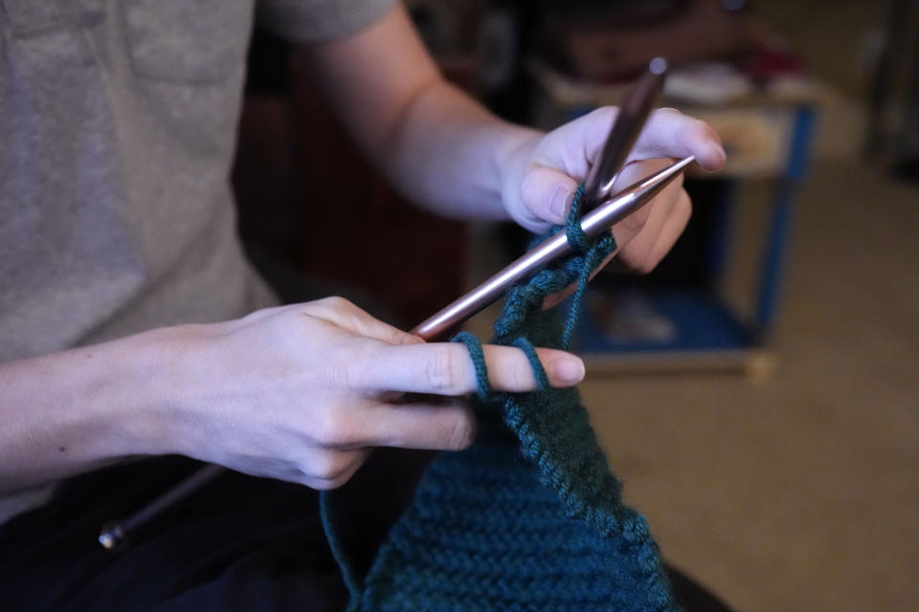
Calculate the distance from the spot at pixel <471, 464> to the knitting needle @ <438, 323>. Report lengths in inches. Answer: 2.7 in
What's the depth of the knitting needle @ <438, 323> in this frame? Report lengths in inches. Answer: 21.0 in
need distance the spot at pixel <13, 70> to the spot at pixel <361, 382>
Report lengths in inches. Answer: 8.5 in
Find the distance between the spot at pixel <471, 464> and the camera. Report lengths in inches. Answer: 22.2 in
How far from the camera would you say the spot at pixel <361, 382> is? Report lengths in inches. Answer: 19.1 in
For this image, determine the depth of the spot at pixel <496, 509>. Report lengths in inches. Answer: 22.0 in
